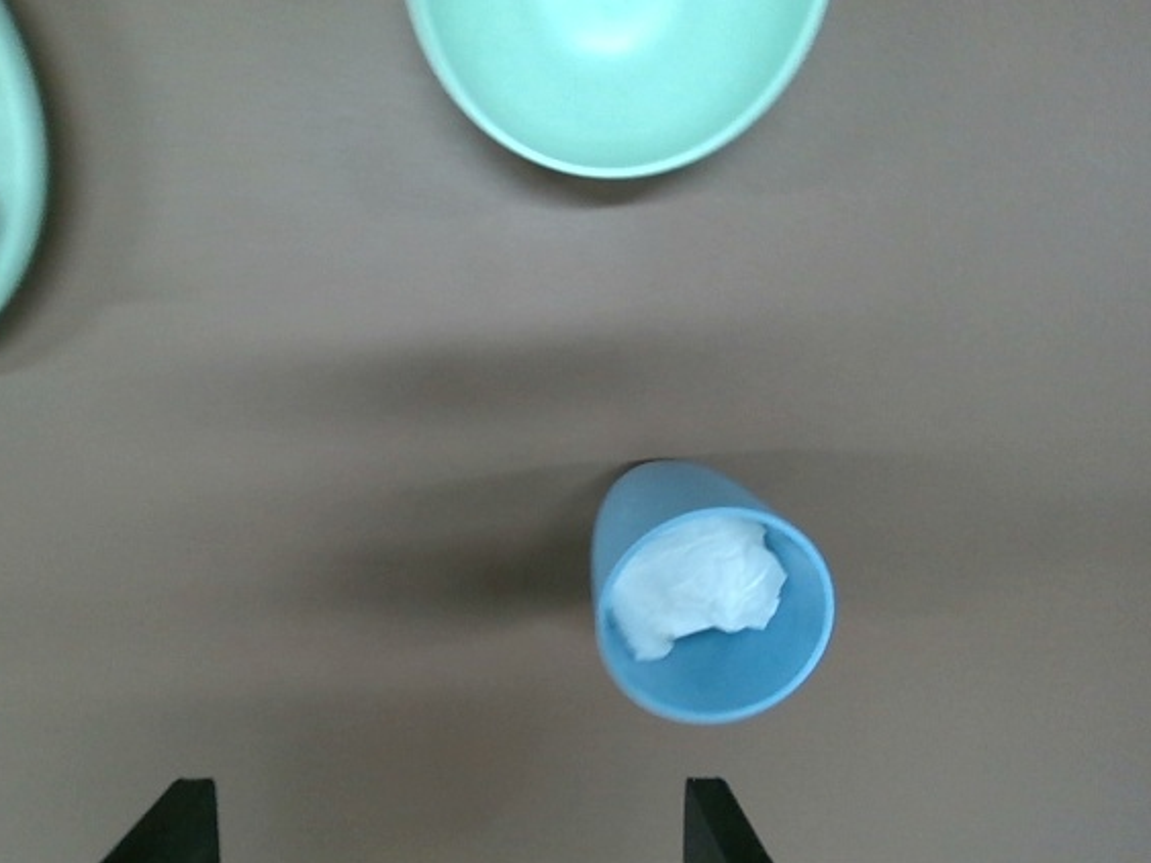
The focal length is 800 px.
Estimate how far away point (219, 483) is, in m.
0.356
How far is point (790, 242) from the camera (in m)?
0.326
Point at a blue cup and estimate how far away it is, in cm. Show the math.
Position in the image: (716, 675)
Opposite edges: (593, 592), (833, 592)
Span in pixels = 833 - 593 = 240 px
Actual span: about 8.1 cm
Distance from the camera = focal length * actual span / span in pixels = 800 * 8.1 / 240 = 27.0 cm
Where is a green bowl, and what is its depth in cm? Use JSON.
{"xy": [600, 86], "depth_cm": 29.9}
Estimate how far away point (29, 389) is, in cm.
34.4
